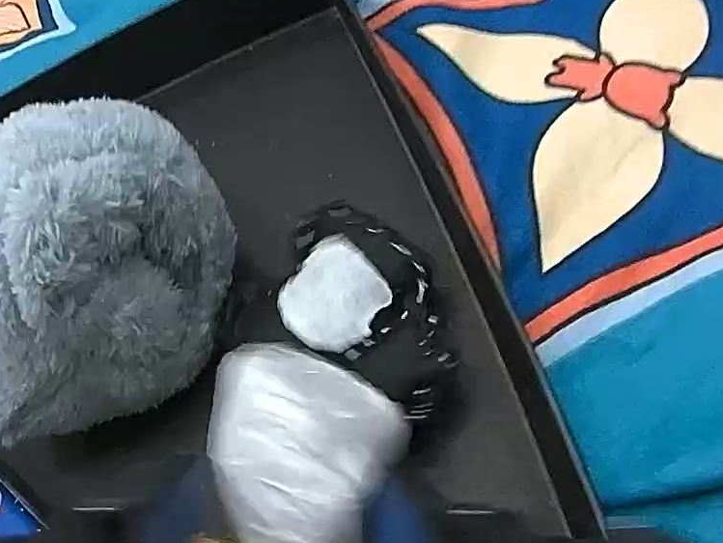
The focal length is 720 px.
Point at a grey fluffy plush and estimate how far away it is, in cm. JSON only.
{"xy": [94, 237], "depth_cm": 15.7}
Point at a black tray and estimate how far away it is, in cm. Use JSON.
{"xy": [265, 67], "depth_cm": 26.3}
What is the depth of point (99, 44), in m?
0.261
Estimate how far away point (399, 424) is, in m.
0.129
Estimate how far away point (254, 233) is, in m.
0.219
